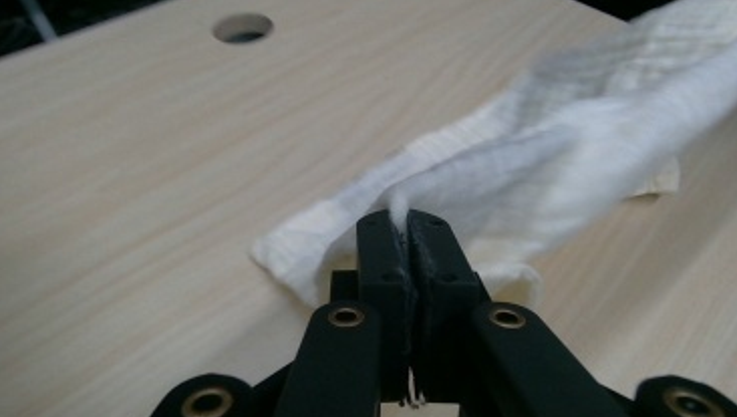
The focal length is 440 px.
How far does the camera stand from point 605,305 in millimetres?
213

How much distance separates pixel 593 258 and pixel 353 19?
271mm

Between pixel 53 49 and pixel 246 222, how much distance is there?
0.800ft

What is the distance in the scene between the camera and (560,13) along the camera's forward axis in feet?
1.274

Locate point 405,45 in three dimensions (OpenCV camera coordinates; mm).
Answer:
(29, -130, 350)

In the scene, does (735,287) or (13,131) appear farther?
(13,131)

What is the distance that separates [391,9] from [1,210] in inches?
12.70

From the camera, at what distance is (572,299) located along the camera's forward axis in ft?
0.703

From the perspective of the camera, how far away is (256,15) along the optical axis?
37.6 centimetres

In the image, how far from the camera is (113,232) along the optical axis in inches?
9.10

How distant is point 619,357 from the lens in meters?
0.196

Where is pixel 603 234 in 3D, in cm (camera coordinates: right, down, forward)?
(12.8, 1.4, 23.9)

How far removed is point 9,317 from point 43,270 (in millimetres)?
26

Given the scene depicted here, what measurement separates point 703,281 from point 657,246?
2.6cm

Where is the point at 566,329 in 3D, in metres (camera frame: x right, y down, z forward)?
(0.093, 0.057, 0.204)

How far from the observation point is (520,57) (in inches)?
13.56

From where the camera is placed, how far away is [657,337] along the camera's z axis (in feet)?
0.666

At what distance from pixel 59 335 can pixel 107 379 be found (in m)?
0.035

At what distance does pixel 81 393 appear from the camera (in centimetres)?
18.0

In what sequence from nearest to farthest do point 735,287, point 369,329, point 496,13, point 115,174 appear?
point 369,329
point 735,287
point 115,174
point 496,13

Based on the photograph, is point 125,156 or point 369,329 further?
point 125,156

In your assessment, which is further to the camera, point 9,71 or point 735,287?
point 9,71

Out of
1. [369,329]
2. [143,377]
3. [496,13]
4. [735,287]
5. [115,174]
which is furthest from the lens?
[496,13]
